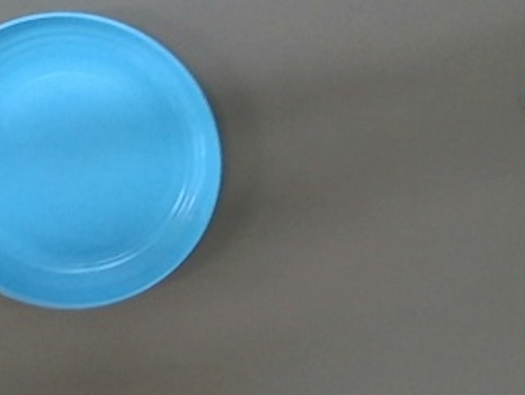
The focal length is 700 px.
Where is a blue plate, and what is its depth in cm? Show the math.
Location: (67, 151)
Edges: (66, 13), (66, 307)
Size in pixels = 307 − 13 = 294 px
Real size ≈ 19.5 cm
Depth = focal length × real size ÷ size in pixels = 700 × 19.5 ÷ 294 = 46.4 cm
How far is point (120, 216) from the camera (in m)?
0.481
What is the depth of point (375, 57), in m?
0.464
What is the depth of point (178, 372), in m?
0.519
